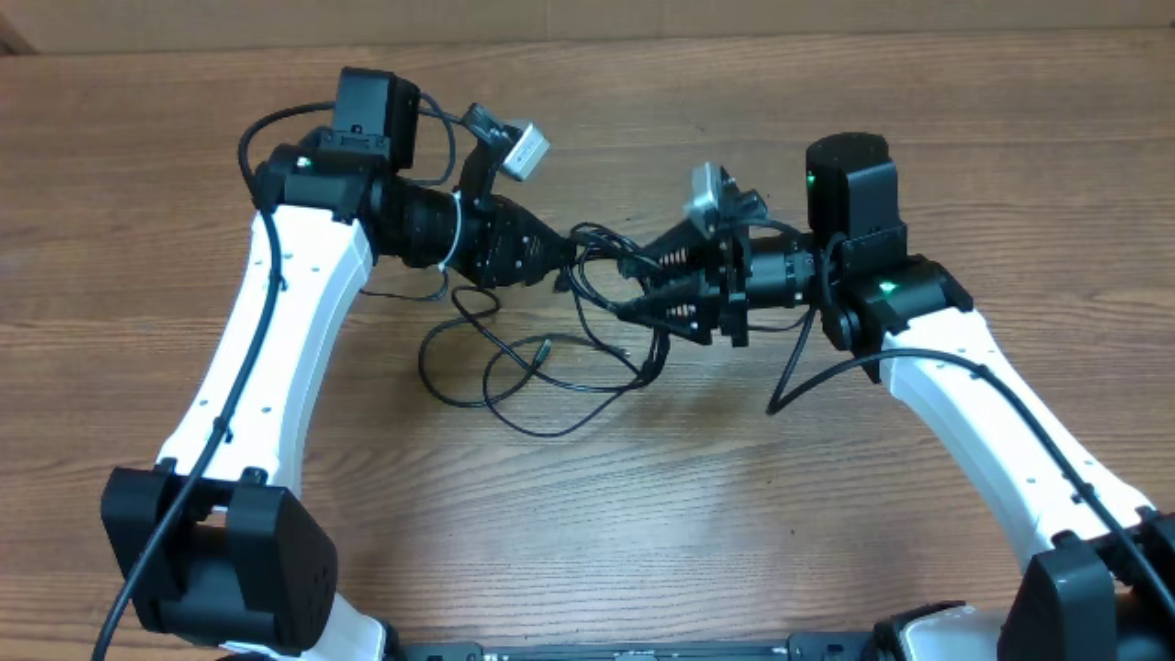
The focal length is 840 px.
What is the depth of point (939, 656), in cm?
62.4
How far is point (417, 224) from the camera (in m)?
0.622
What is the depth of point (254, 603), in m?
0.436
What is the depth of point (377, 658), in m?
0.668
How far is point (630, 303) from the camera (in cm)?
66.5
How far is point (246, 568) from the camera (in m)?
0.422
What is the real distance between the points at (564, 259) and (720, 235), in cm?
13.7
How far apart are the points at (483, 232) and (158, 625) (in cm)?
33.8
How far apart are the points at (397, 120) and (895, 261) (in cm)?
37.9
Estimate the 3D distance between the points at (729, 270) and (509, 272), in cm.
17.5
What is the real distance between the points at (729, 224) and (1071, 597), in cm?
35.8
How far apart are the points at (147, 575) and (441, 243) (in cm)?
30.3
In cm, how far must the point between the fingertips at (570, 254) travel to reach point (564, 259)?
1.1
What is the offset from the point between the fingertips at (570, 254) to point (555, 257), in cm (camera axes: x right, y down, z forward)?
-1.2, 0.4, -1.5
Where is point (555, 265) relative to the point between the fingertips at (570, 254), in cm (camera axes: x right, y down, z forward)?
-1.2, 1.0, -1.2
